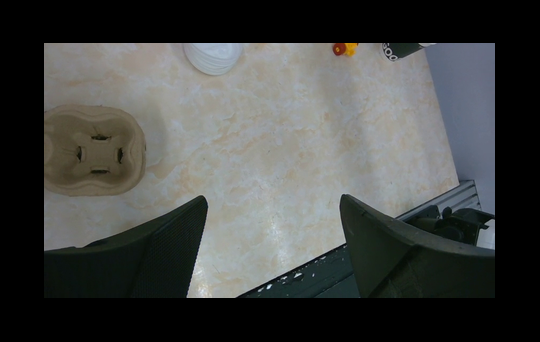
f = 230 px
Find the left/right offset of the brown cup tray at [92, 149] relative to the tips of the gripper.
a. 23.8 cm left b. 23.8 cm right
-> a. 23.8 cm left
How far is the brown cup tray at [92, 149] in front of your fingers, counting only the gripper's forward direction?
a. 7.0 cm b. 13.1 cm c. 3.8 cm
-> b. 13.1 cm
